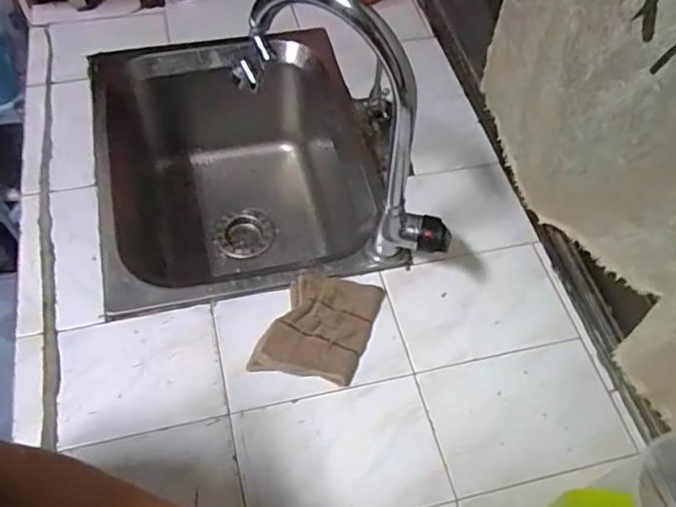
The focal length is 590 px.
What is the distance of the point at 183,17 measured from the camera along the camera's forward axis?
1.011 meters

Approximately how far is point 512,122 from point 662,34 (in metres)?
0.294

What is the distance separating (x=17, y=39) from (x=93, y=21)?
18.0cm

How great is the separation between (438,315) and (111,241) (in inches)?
17.30

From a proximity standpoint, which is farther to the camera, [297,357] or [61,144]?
[61,144]

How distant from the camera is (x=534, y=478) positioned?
647 mm

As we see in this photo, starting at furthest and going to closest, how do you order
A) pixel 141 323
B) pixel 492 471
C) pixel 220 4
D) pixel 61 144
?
pixel 220 4 > pixel 61 144 > pixel 141 323 > pixel 492 471

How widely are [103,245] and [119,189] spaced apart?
0.872ft

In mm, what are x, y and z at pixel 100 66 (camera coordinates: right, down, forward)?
(-382, -299, 952)

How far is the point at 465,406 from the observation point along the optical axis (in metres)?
0.693

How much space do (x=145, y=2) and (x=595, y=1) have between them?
76.6 cm

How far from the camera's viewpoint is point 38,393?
676mm

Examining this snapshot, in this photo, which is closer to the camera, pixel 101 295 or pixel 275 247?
pixel 101 295

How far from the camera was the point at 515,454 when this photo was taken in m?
0.664

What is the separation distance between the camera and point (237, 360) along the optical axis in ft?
2.278

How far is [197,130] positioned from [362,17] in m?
0.611

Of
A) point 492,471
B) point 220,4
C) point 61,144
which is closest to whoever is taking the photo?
point 492,471

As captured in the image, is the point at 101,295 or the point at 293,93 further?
the point at 293,93

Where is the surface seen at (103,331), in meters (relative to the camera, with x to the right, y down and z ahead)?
(-0.287, 0.095, 0.712)

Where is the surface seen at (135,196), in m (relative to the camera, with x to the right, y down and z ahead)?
(-0.351, -0.098, 1.017)

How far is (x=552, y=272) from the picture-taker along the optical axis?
79.9 centimetres

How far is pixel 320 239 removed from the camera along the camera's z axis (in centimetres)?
101.6

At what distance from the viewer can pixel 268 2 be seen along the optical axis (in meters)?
0.572
